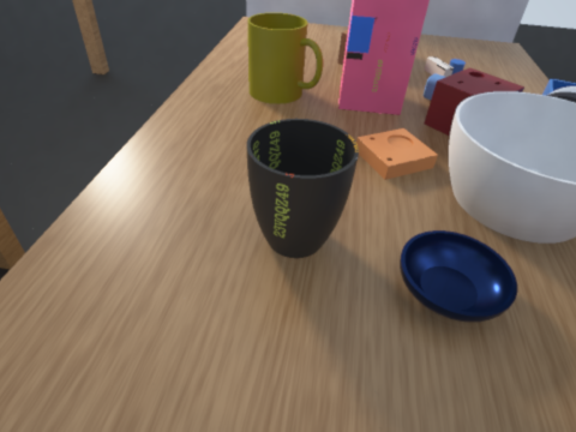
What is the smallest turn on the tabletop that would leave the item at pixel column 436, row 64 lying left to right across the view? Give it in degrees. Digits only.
71
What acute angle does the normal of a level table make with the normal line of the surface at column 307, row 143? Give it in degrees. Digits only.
88
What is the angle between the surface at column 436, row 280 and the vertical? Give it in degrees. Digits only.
90
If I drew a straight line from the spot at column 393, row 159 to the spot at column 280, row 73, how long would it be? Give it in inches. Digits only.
9
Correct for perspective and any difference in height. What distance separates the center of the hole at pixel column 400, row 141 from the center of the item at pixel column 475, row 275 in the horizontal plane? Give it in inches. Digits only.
9
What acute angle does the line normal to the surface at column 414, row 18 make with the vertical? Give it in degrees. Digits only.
90
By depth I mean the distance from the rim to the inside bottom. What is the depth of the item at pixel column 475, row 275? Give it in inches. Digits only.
1
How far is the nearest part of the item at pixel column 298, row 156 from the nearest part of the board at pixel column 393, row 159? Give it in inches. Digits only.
4
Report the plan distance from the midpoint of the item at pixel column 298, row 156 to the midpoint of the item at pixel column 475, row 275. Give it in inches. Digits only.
6
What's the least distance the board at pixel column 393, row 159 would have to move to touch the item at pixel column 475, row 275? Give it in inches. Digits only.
5
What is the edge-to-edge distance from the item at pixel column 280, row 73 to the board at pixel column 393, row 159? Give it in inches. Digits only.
5
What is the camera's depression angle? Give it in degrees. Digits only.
41
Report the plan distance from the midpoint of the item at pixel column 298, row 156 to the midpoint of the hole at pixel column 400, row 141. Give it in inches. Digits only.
8
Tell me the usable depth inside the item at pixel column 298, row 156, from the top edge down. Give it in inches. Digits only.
4
